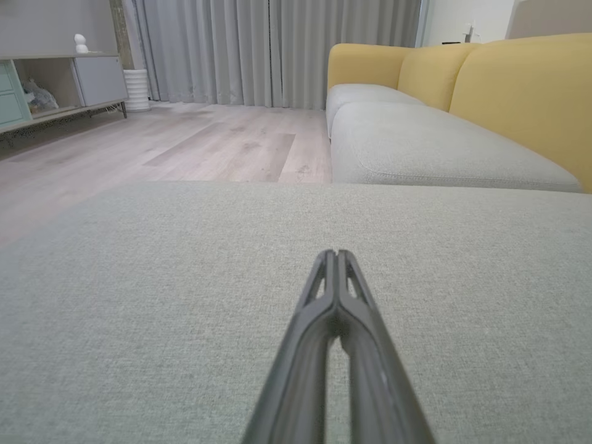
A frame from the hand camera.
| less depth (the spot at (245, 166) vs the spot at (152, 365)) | the spot at (152, 365) |
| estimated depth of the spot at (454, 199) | 14.9 in |
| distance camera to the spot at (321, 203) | 14.5 in |
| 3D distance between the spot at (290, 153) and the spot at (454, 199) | 61.8 in |
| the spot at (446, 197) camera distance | 15.3 in |
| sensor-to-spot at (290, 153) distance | 74.1 in |
